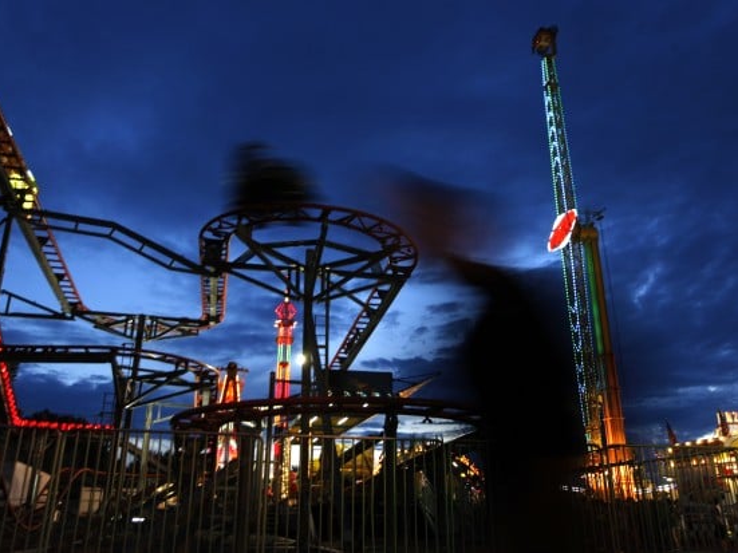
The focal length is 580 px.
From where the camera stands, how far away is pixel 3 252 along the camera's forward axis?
19756mm

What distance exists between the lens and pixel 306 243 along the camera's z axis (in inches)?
705

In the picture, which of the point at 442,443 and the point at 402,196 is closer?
the point at 402,196

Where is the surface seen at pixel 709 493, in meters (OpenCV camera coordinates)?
(5.29, 3.37, 9.05)

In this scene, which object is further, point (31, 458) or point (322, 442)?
point (322, 442)

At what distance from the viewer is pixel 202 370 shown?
85.6 ft

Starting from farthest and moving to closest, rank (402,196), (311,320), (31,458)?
(311,320) → (31,458) → (402,196)

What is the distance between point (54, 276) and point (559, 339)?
28550mm

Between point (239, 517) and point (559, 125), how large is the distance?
5325 cm

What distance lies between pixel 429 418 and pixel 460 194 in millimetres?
6953

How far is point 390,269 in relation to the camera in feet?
64.8

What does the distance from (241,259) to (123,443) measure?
431 inches

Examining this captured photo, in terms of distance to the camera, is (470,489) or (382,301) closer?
(470,489)

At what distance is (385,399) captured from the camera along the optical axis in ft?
33.7

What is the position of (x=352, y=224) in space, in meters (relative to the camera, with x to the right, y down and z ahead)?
(-0.46, -1.49, 16.51)

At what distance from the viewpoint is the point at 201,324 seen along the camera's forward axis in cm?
3316

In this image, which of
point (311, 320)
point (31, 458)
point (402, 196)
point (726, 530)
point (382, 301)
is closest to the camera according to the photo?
point (402, 196)

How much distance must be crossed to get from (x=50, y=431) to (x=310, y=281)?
991 cm

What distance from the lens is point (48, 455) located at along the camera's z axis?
22.9 meters

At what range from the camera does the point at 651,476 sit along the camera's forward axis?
9.34 m

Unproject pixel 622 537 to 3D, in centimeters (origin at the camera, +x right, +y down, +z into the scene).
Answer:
(389, 401, 893)

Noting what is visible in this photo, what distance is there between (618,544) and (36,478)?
8.36 metres

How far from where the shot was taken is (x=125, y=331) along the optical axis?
3258cm
